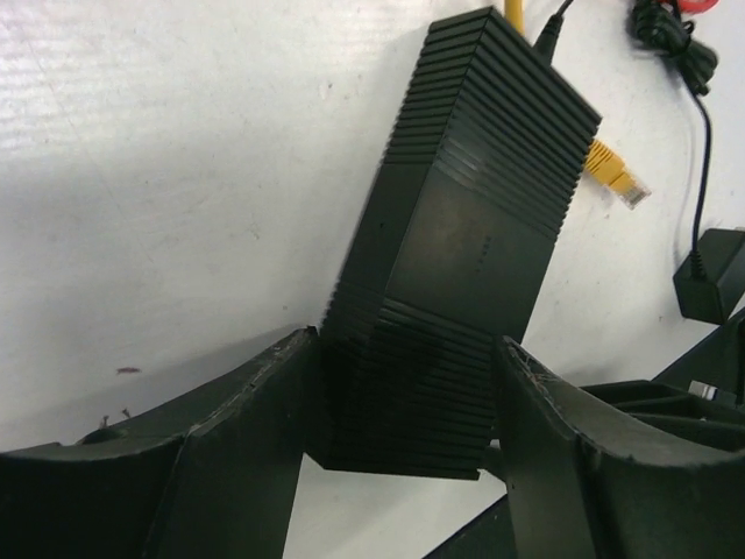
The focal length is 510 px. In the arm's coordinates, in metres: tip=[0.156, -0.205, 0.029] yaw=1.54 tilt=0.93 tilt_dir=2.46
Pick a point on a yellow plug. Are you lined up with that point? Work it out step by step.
Yellow plug: at (602, 163)
Going straight down, the gripper lands at: (402, 342)
Offset right in the picture ≈ 0.113 m
Offset up in the picture ≈ 0.056 m
Picture right, in the arm's axes = (cos(yaw), sin(yaw)) = (cos(1.54), sin(1.54)) = (0.031, 1.000)
Picture up, in the arm's axes = (-sin(yaw), cos(yaw)) = (-1.000, 0.031)
Move = offset right × picture right + offset up × picture up = 0.113 × (0.031, 1.000) + 0.056 × (-1.000, 0.031) = (-0.052, 0.115) m
Target = tip + move = (0.156, -0.205) + (-0.052, 0.115) = (0.104, -0.090) m
Length of the move = √((-0.052)² + 0.115²) = 0.126 m
Lined up (within 0.02 m)? 0.126 ≥ 0.02, so no
